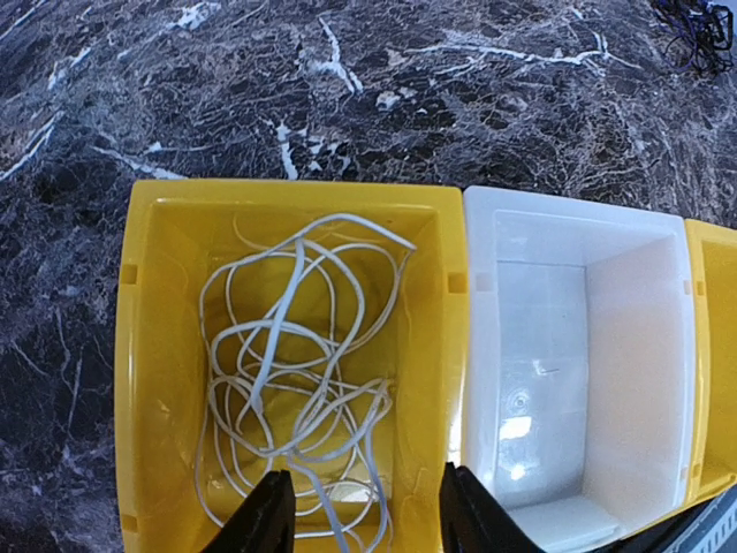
**In the image, to move the yellow bin at <182, 225> to the white bin at <579, 408>, is the direction down or up?**
Down

**Is a rightward move of the white bin at <579, 408> required to bring it in line with the stationary gripper?**
No

**In what sideways direction, relative to this photo, does the yellow bin at <182, 225> have to be moved to line up with the gripper?**
Right

**Would the gripper fingertips overshoot the white bin at <579, 408> given a forward move of 4.4 centimetres?**
No

